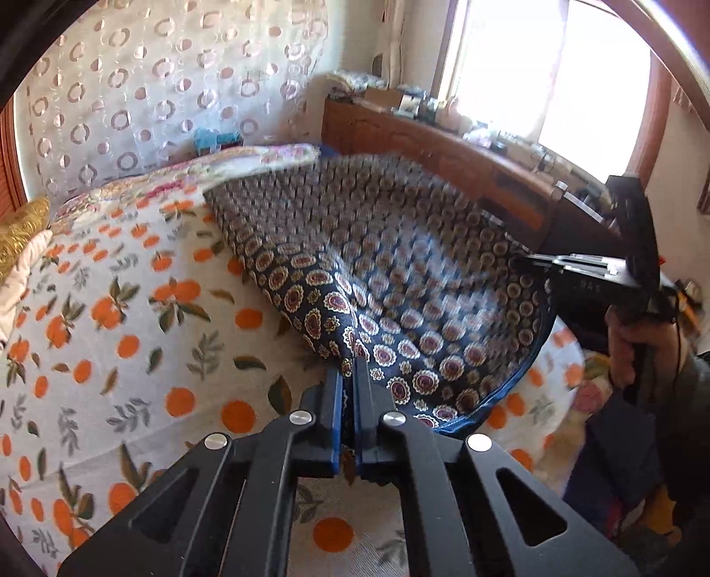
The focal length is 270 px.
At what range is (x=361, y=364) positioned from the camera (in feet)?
0.37

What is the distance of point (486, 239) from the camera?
0.27 metres

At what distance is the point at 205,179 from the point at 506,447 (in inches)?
46.04

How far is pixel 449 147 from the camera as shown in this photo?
3.923 ft

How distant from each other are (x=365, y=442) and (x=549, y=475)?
172 millimetres

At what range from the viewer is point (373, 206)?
0.29 meters

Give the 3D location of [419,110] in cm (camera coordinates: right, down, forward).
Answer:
(46.6, -123.6, 145.6)

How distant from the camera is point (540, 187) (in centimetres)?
90.3

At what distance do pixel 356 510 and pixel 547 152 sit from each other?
1.75 meters

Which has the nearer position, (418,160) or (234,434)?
(234,434)

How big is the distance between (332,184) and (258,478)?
310 mm

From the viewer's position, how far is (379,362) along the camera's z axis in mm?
156

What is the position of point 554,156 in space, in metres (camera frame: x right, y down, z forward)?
(1.162, -0.796, 1.055)

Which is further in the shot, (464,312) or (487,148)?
(487,148)

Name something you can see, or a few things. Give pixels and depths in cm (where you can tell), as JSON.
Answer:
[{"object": "gold cushion", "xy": [22, 235]}, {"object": "patterned curtain", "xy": [155, 88]}, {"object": "navy garment", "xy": [400, 284], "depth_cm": 21.9}]

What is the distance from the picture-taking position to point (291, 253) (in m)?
0.19

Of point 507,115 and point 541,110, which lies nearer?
point 541,110

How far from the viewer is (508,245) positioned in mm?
256
